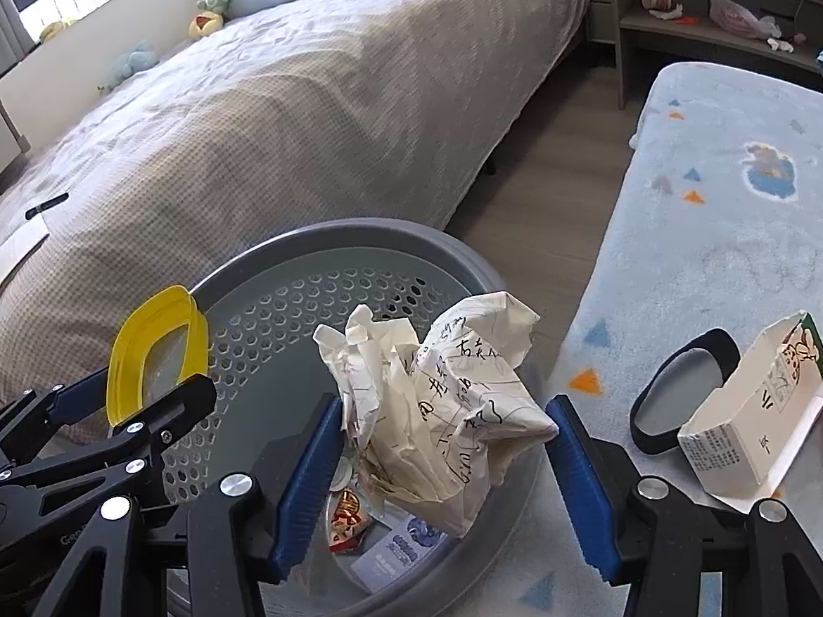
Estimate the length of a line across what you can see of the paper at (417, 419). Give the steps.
Actual size ~ 4.9 cm
Edge pixels: (347, 431), (532, 400)
Size in the image = sqrt((532 - 347)**2 + (431 - 400)**2) = 188 px
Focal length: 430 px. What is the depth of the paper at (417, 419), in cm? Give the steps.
Distance = focal length * actual size / size in the image = 430 * 4.9 / 188 = 11.2 cm
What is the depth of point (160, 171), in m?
0.383
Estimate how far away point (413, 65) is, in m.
0.639
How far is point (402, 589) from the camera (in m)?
0.127
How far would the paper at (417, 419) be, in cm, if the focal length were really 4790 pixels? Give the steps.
Distance = focal length * actual size / size in the image = 4790 * 4.9 / 188 = 124.8 cm
